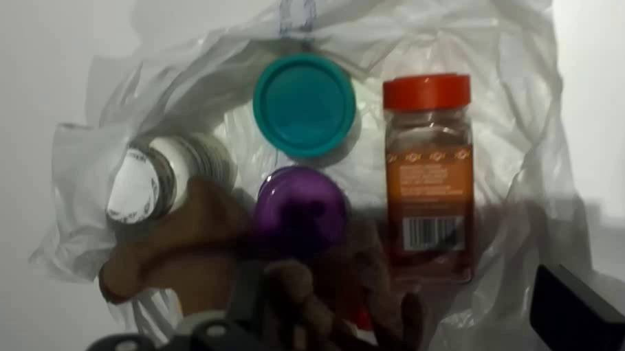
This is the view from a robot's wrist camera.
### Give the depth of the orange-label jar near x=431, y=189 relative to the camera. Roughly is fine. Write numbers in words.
ten inches

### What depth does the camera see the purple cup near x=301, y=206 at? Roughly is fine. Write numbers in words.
ten inches

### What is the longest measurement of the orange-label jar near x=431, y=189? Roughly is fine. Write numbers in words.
four inches

